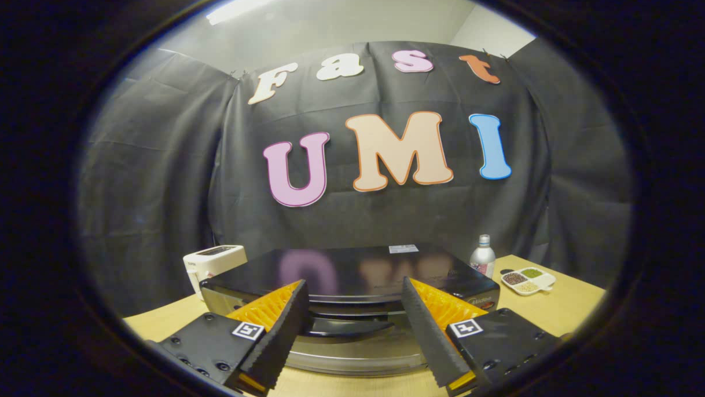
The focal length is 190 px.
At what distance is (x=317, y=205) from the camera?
0.675 metres

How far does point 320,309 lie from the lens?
0.144m

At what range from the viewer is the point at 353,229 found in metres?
0.654

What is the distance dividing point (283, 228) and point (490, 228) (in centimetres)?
81.8

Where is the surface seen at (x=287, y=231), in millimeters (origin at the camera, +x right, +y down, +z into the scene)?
(-255, 146, 707)

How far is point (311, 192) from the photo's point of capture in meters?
0.678

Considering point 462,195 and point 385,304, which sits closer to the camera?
point 385,304

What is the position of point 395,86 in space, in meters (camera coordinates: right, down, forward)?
(0.167, -0.530, 0.632)

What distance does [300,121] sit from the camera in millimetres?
704

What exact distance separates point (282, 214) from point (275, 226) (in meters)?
0.067

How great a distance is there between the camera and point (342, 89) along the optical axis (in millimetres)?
675

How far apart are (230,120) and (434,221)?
116.7 centimetres

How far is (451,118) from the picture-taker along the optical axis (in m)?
0.590

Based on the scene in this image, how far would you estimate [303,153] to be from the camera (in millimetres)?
695

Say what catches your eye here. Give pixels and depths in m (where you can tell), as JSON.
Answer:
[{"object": "small bottle", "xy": [482, 256], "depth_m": 0.343}, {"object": "white divided dish", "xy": [529, 280]}, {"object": "white toaster", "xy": [213, 262], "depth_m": 0.372}, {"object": "toaster oven", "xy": [355, 274], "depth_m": 0.219}, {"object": "wooden bench", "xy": [563, 311]}, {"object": "dark door handle", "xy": [347, 328]}]

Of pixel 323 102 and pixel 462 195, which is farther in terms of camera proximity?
pixel 323 102

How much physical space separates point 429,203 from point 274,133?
2.311ft

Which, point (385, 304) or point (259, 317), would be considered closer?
point (259, 317)
